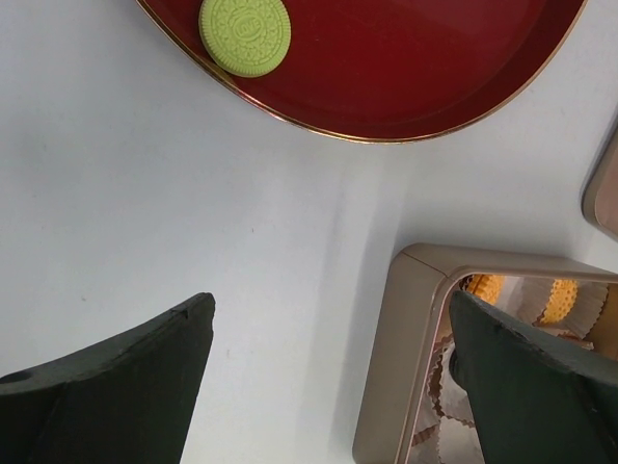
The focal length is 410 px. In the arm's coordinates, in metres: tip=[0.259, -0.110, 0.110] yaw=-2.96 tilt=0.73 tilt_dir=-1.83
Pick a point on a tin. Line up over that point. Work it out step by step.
Tin: at (400, 396)
Going straight down, the gripper lands at: (271, 245)
Error right in the picture ≈ 0.067 m
Error up in the picture ≈ -0.093 m
Picture right, in the arm's axes = (cos(yaw), sin(yaw)) = (cos(-2.96), sin(-2.96)) = (-0.984, -0.181)
Picture up, in the arm's axes = (-sin(yaw), cos(yaw)) = (0.181, -0.984)
Move = error right × picture right + error up × picture up = 0.067 × (-0.984, -0.181) + (-0.093) × (0.181, -0.984) = (-0.083, 0.079) m
Target = tip + move = (0.259, -0.110) + (-0.083, 0.079) = (0.176, -0.031) m
Distance to move = √((-0.083)² + 0.079²) = 0.115 m
Lined up before moving (within 0.02 m)? 0.115 ≥ 0.02, so no
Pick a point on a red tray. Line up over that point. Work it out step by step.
Red tray: at (415, 93)
Going straight down, the gripper lands at: (271, 245)
Error right in the picture ≈ 0.090 m
Error up in the picture ≈ 0.088 m
Picture right, in the arm's axes = (cos(yaw), sin(yaw)) = (cos(-2.96), sin(-2.96)) = (-0.984, -0.181)
Picture up, in the arm's axes = (-sin(yaw), cos(yaw)) = (0.181, -0.984)
Move = error right × picture right + error up × picture up = 0.090 × (-0.984, -0.181) + 0.088 × (0.181, -0.984) = (-0.073, -0.103) m
Target = tip + move = (0.259, -0.110) + (-0.073, -0.103) = (0.186, -0.213) m
Distance to move = √((-0.073)² + (-0.103)²) = 0.126 m
Lined up before moving (within 0.02 m)? 0.126 ≥ 0.02, so no
